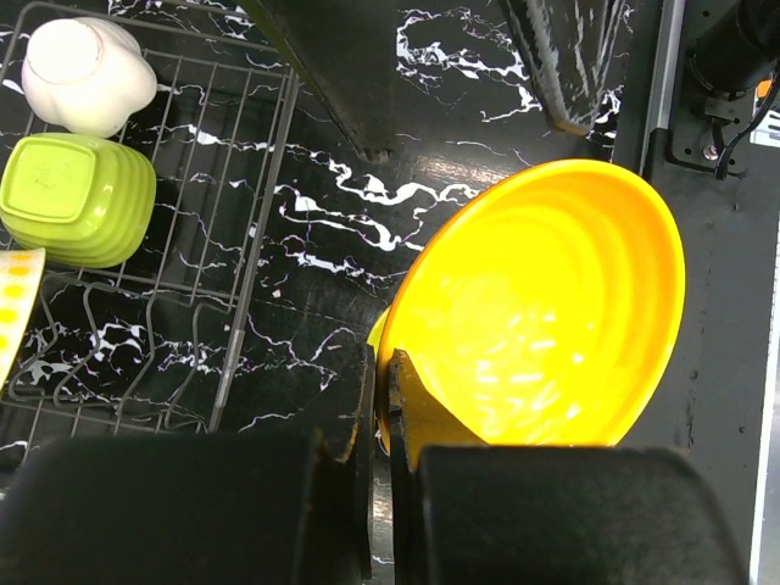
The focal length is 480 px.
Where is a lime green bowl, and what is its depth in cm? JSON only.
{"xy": [77, 194], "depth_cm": 33.0}
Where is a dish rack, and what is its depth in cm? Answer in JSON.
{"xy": [79, 380], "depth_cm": 37.6}
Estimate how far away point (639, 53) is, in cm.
44.2
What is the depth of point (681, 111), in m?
0.42
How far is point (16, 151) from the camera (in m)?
0.33
